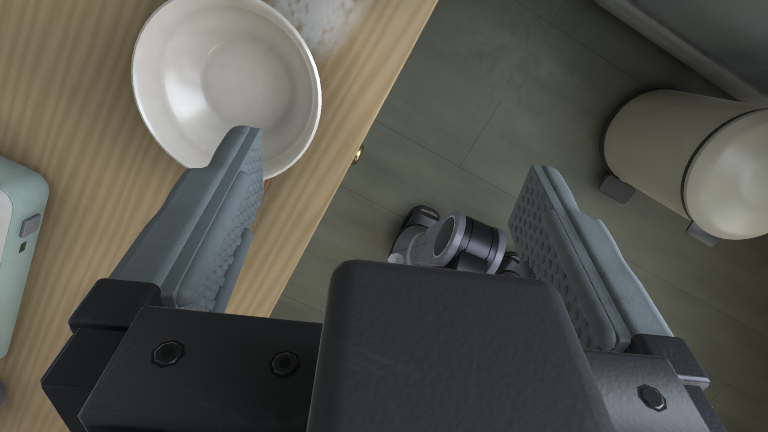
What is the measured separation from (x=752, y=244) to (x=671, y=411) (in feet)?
5.057

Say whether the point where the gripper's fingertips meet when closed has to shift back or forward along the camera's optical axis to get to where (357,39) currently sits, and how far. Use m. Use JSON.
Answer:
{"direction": "forward", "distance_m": 0.173}

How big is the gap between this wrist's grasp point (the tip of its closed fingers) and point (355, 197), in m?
1.026

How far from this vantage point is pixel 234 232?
0.124 metres

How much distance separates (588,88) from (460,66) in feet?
1.073

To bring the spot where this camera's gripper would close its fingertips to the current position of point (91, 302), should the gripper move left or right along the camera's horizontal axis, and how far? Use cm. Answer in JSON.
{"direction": "left", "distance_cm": 5.8}

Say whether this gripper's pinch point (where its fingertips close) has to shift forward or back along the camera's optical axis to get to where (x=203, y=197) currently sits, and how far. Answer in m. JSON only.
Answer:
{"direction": "back", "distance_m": 0.047}

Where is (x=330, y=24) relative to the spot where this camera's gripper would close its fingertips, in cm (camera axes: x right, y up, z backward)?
(-4.5, 13.3, -16.9)

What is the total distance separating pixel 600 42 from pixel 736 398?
1314mm

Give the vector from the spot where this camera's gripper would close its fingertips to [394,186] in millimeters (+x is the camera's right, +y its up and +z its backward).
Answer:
(25, 67, -1009)

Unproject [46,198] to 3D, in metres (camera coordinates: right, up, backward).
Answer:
(-0.299, 0.015, -0.378)

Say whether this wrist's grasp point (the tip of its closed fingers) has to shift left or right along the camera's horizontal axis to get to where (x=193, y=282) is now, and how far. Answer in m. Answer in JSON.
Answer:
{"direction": "left", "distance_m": 0.044}

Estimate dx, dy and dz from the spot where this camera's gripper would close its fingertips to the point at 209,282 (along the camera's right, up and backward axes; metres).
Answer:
(-0.047, -0.030, 0.051)

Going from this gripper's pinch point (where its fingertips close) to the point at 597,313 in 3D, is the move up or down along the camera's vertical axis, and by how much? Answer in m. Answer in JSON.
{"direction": "down", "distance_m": 0.037}

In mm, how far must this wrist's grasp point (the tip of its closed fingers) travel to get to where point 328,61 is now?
215

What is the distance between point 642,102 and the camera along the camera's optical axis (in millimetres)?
1008

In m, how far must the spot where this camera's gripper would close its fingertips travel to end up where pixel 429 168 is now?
1.003

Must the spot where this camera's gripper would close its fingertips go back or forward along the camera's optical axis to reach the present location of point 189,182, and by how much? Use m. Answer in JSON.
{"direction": "back", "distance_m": 0.043}

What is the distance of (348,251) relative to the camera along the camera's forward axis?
1.244 metres

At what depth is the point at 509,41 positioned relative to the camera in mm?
1025
